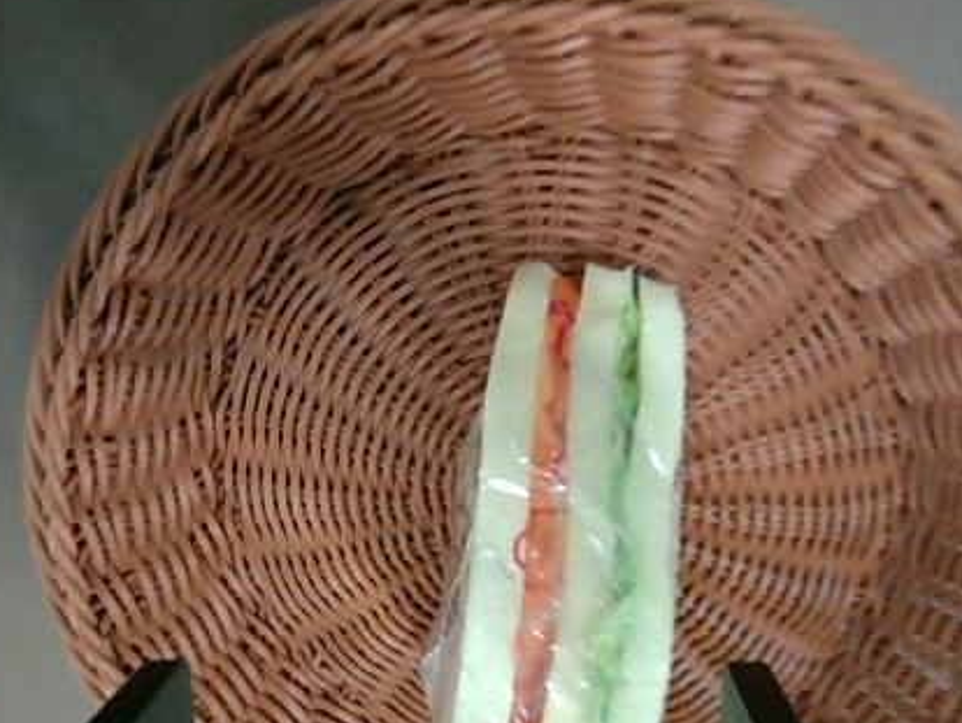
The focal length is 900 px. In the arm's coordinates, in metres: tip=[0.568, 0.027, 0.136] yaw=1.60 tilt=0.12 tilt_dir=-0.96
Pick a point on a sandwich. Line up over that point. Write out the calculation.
Sandwich: at (561, 596)
Going straight down, the gripper lands at: (495, 577)
Gap right in the image ≈ 0.015 m
Gap up in the image ≈ -0.004 m
Image right, in the arm's axes = (cos(yaw), sin(yaw)) = (cos(1.60), sin(1.60)) = (-0.029, 1.000)
Image up, in the arm's axes = (-sin(yaw), cos(yaw)) = (-1.000, -0.029)
Move = gap right × image right + gap up × image up = 0.015 × (-0.029, 1.000) + (-0.004) × (-1.000, -0.029) = (0.004, 0.015) m
Goal = tip + move = (0.568, 0.027) + (0.004, 0.015) = (0.572, 0.042) m
Length of the move = √(0.004² + 0.015²) = 0.016 m
Lined up before the move (within 0.02 m)? 0.016 < 0.02, so yes
